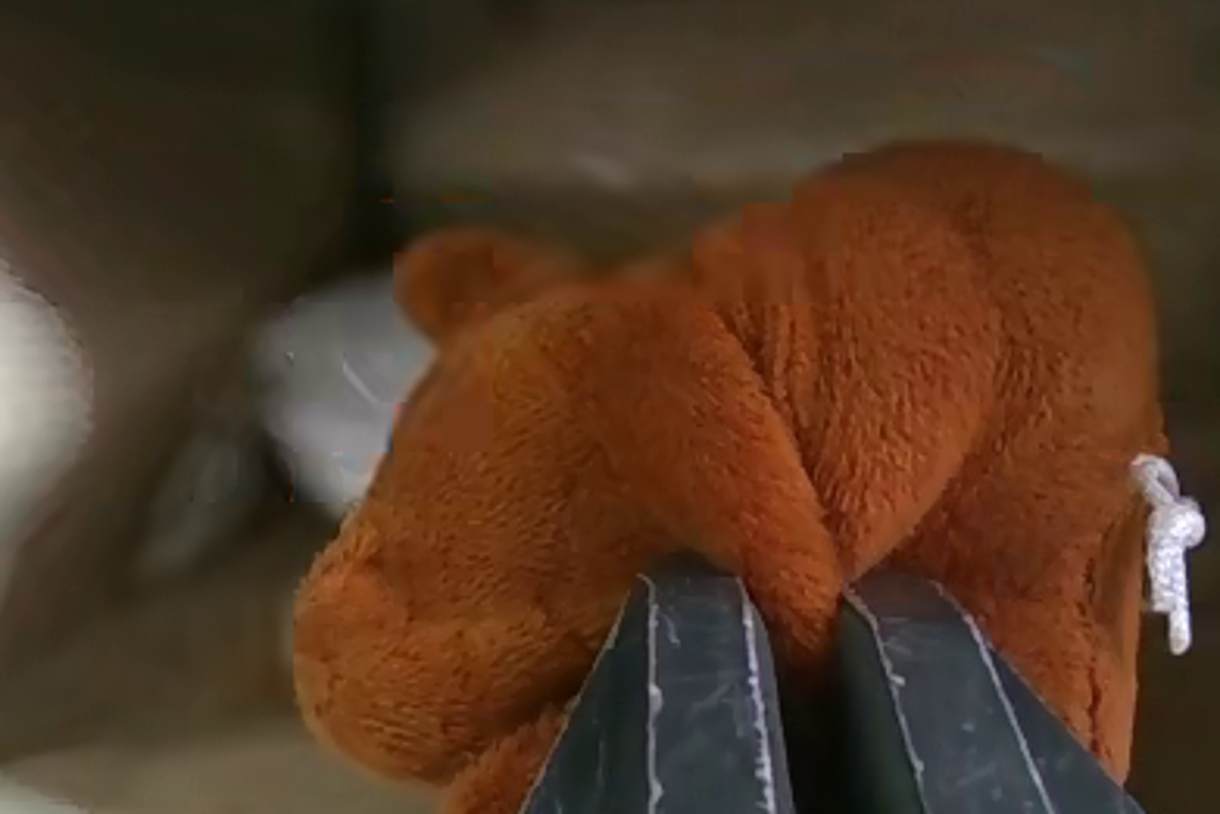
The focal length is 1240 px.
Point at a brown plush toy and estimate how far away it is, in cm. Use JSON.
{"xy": [897, 366], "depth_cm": 9.9}
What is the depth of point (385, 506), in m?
0.11
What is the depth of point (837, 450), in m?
0.10
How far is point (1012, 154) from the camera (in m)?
0.12
